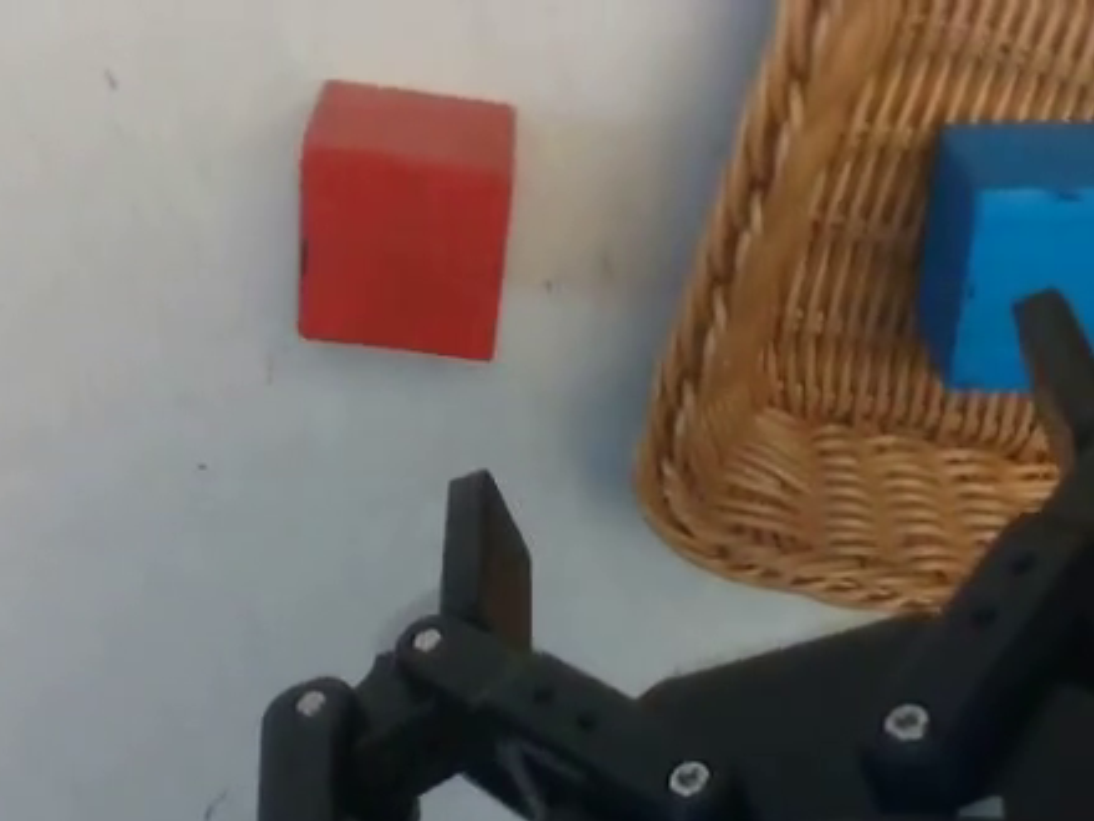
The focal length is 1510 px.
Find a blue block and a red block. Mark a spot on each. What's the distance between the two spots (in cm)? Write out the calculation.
Blue block: at (1055, 252), depth ≈ 34.1 cm
Red block: at (406, 220), depth ≈ 35.5 cm
Offset across the image ≈ 14.7 cm
Depth offset = 35.5 − 34.1 = 1.4 cm
Distance = √(offset across the image² + depth offset²) = √(14.7² + 1.4²) = 14.8 cm
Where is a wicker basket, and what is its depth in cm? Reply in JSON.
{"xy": [742, 376], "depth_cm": 40.0}
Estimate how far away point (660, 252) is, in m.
0.412
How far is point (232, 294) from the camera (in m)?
0.419
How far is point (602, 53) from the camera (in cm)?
38.3
